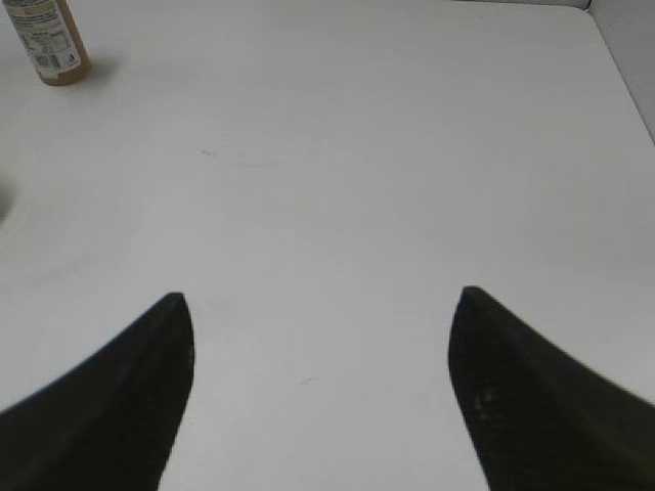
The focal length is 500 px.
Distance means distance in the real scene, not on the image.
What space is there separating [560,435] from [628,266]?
1.127ft

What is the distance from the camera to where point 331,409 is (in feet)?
0.995

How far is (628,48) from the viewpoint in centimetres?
49.4

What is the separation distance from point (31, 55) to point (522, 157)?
452 millimetres

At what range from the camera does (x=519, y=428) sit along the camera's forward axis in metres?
0.089

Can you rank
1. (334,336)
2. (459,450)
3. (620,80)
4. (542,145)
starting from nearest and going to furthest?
(459,450) → (334,336) → (542,145) → (620,80)

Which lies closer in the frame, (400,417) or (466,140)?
(400,417)

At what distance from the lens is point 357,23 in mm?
561

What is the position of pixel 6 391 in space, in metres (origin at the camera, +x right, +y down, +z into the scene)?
(-0.197, 0.100, 0.308)

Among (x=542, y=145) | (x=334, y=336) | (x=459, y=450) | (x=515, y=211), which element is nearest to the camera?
(x=459, y=450)

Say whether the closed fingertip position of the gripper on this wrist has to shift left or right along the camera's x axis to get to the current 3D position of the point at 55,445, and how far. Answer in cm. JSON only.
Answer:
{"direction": "left", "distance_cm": 3.2}

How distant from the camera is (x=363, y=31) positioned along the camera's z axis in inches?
21.69

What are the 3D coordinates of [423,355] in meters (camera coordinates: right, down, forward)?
(0.060, 0.083, 0.324)

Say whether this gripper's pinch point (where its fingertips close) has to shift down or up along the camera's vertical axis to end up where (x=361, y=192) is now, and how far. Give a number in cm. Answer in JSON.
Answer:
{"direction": "up", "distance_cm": 5.3}

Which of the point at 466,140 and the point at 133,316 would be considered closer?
the point at 133,316

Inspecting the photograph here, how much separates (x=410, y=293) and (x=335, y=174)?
0.126m

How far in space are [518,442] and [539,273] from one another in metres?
0.297

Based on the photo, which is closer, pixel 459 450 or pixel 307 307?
pixel 459 450

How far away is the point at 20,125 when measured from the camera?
0.458m

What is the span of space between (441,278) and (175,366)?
279mm

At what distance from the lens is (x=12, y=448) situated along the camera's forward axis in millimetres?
61

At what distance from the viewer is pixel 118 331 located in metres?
0.333

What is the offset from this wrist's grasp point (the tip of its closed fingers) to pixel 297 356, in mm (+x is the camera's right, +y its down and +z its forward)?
(-20, 58, 202)

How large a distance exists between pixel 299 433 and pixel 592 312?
0.211 meters

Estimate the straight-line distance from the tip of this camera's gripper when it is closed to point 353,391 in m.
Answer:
0.205

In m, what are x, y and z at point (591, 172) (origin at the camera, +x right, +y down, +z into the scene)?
(0.218, -0.046, 0.423)

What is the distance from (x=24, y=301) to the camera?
13.68 inches
